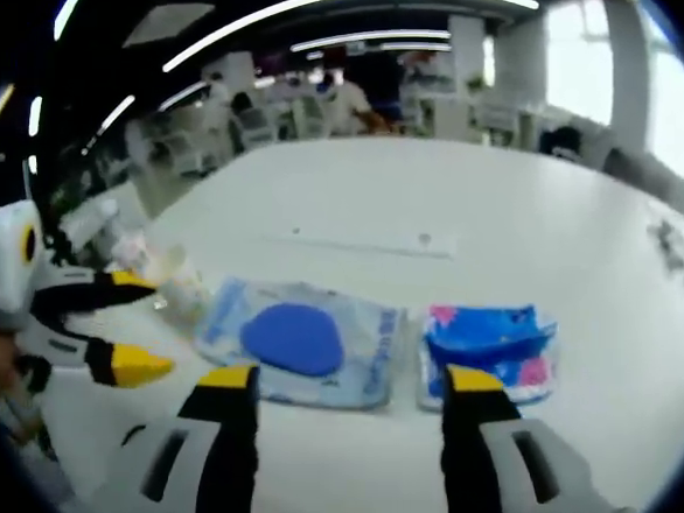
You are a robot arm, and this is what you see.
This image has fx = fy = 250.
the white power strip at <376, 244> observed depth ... 340 mm
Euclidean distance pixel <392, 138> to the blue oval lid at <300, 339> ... 763 mm
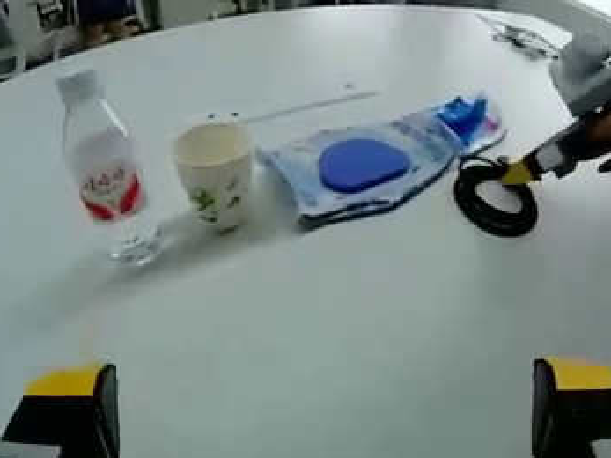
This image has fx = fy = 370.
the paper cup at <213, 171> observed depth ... 283 mm
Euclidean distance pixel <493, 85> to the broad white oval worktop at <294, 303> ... 613 mm
